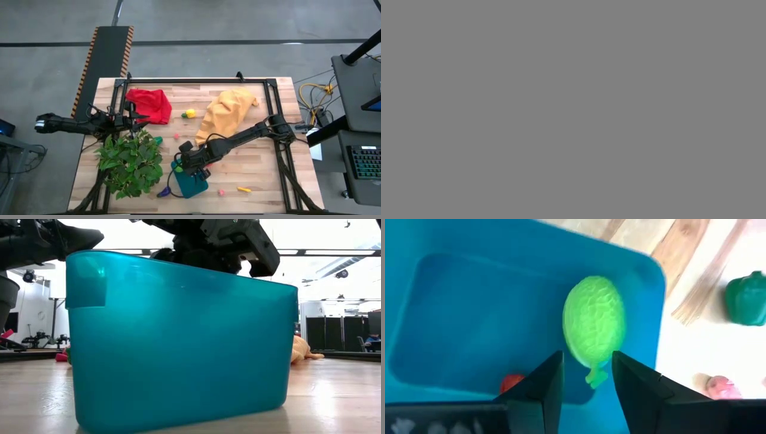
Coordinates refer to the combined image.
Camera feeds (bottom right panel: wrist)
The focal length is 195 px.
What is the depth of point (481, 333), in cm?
15.8
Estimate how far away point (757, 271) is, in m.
0.20
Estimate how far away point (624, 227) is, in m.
0.20
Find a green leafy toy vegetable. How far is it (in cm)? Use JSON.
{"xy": [594, 326], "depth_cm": 13.4}
